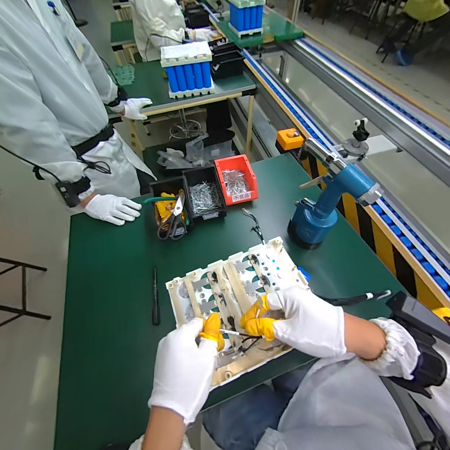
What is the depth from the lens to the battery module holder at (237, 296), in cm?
34.5
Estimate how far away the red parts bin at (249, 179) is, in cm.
65.5
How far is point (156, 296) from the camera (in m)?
0.493
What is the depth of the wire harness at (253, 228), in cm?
60.1
